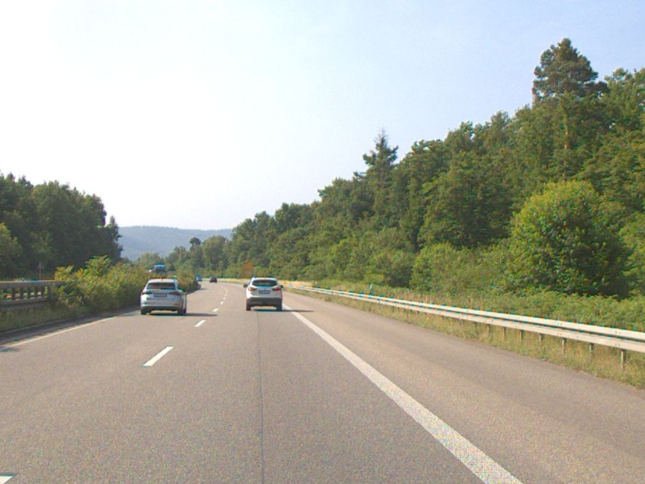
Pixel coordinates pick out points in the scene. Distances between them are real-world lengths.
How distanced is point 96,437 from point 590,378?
33.9ft

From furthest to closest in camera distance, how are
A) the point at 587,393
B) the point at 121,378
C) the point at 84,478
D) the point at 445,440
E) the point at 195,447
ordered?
the point at 121,378 → the point at 587,393 → the point at 445,440 → the point at 195,447 → the point at 84,478

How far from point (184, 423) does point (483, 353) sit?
1424cm

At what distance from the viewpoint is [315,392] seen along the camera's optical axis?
54.7 feet

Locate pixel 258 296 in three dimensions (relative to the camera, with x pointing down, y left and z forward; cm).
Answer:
(251, 309, 5815)

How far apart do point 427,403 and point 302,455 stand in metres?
4.98

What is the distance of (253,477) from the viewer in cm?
948

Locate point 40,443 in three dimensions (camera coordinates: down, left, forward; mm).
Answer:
(1807, 2664, 11292)

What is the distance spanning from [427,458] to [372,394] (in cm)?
584

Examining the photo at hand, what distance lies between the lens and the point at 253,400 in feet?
51.2

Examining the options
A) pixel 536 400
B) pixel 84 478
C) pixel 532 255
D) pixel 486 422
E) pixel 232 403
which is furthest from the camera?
pixel 532 255

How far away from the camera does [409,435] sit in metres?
12.2

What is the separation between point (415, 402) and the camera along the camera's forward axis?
15538 millimetres

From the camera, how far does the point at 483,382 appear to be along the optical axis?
61.6ft

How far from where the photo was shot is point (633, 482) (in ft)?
31.2

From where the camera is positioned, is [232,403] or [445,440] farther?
[232,403]

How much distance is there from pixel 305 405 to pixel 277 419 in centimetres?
139

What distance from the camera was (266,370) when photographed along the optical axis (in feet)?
66.8

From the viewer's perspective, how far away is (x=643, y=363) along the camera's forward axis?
62.5 feet

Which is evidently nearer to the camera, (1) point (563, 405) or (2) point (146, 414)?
(2) point (146, 414)

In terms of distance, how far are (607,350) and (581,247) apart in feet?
55.7

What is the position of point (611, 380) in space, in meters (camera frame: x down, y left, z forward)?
(2.12, -4.63, 19.42)

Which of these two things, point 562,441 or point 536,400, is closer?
point 562,441
